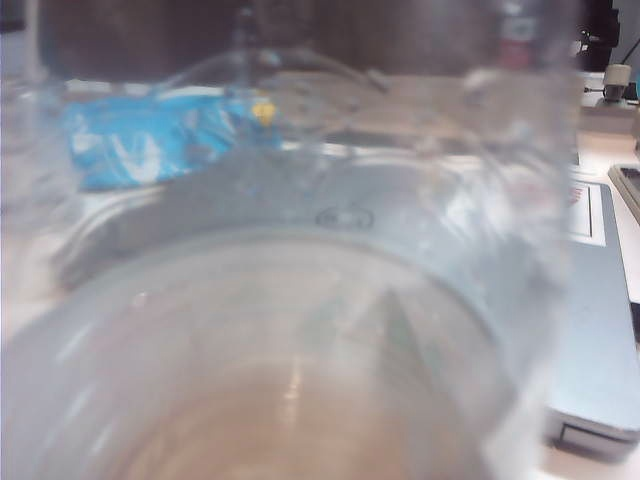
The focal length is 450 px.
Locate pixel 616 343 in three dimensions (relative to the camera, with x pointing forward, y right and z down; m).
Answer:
(0.196, 0.125, 0.045)

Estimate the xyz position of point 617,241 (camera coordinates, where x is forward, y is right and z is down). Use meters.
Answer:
(0.266, 0.170, 0.002)

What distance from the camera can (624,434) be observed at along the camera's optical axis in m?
0.162

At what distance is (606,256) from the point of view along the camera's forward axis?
253mm

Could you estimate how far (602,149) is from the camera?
445 mm

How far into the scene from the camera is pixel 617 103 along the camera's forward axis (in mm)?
564

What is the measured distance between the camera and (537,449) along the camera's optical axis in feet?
0.587

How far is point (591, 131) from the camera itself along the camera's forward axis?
19.20 inches

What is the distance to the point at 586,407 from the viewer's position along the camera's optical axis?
6.68 inches

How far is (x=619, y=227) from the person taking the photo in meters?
0.320

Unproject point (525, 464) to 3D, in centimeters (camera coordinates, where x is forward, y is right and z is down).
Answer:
(17.4, 7.6, 8.6)

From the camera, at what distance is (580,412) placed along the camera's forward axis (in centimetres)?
16.8

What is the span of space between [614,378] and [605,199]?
173mm
